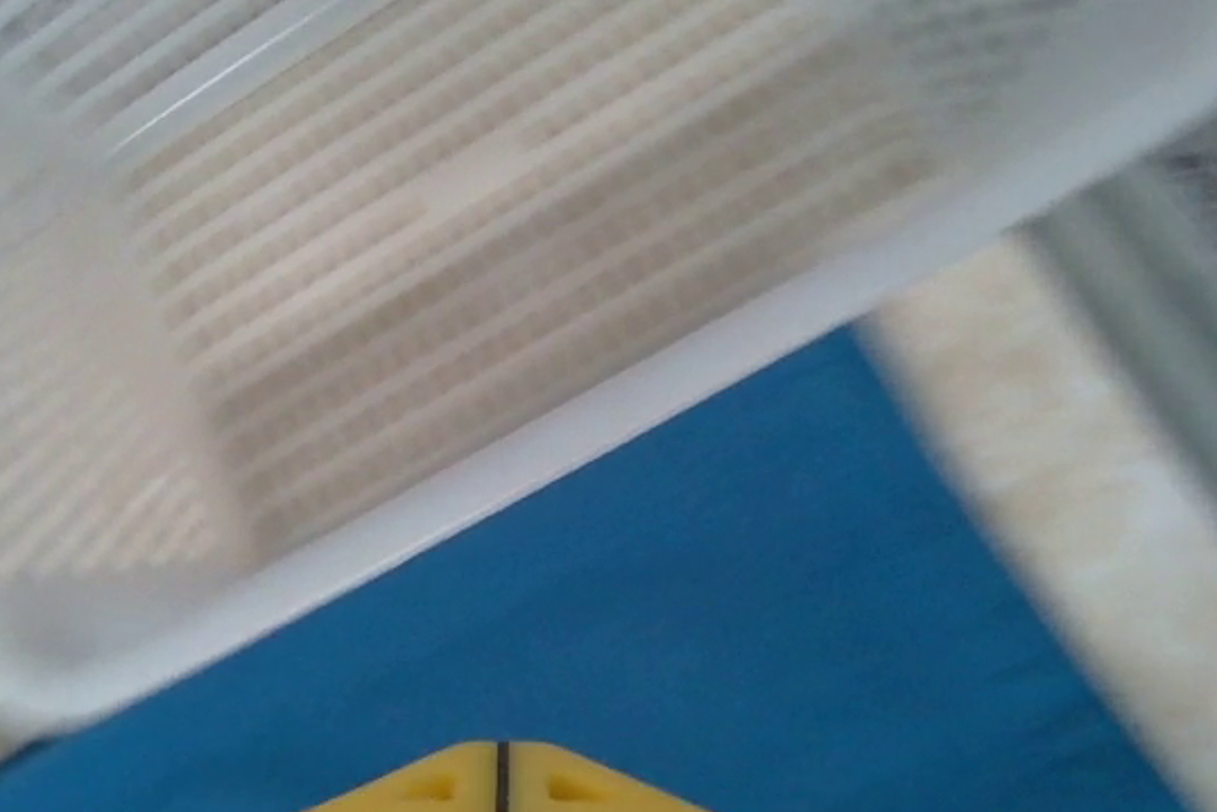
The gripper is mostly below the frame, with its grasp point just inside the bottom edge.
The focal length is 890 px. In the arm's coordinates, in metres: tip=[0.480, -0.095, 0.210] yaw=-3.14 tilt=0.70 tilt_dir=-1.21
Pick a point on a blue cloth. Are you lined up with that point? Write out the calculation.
Blue cloth: at (754, 611)
Spot straight below the gripper: (677, 684)
Error right in the picture ~ 0.024 m
Error up in the picture ~ 0.022 m
Picture right, in the arm's axes = (cos(yaw), sin(yaw)) = (cos(-3.14), sin(-3.14)) = (-1.000, -0.002)
Picture up, in the arm's axes = (-sin(yaw), cos(yaw)) = (0.002, -1.000)
Move = error right * picture right + error up * picture up = 0.024 * (-1.000, -0.002) + 0.022 * (0.002, -1.000) = (-0.024, -0.022) m
Goal = tip + move = (0.480, -0.095) + (-0.024, -0.022) = (0.456, -0.117) m
Length of the move = sqrt((-0.024)**2 + (-0.022)**2) = 0.033 m
Lined up (within 0.02 m)? 0.033 >= 0.02, so no
